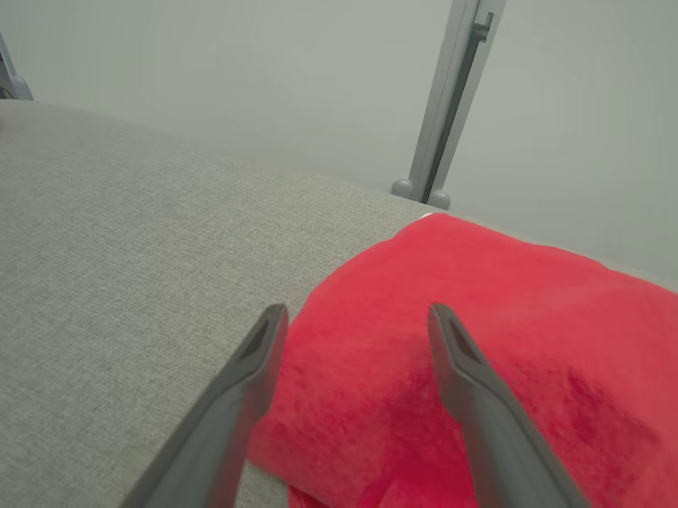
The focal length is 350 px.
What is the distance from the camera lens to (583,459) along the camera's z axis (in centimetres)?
8.9

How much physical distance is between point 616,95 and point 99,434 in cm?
63.7

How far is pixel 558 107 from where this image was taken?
496mm

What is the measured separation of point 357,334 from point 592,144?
56.1 cm

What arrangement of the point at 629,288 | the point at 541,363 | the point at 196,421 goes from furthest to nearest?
the point at 629,288
the point at 541,363
the point at 196,421

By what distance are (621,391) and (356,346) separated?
0.243ft

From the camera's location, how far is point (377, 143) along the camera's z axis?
2.062 feet

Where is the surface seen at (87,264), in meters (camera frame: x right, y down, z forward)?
(-0.140, 0.006, 0.196)

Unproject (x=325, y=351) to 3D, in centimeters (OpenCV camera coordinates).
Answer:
(-0.4, 3.2, 11.2)

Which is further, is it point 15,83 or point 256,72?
point 15,83

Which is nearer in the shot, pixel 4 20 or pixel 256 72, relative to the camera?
pixel 256 72

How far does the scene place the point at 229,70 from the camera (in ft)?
2.15

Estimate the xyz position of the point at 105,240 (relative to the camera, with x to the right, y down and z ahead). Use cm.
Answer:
(-14.1, -0.8, 21.4)

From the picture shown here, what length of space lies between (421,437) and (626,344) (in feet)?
0.22

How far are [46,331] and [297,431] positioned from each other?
0.14 m

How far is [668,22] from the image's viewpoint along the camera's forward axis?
404mm

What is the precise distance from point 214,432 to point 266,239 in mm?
181

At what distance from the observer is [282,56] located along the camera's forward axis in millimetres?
607

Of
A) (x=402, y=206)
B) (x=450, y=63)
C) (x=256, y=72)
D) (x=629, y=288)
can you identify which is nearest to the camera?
(x=629, y=288)

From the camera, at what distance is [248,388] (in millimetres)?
73

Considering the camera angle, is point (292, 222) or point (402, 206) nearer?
point (292, 222)

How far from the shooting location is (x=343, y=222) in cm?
27.0

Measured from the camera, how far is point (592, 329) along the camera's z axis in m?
0.10
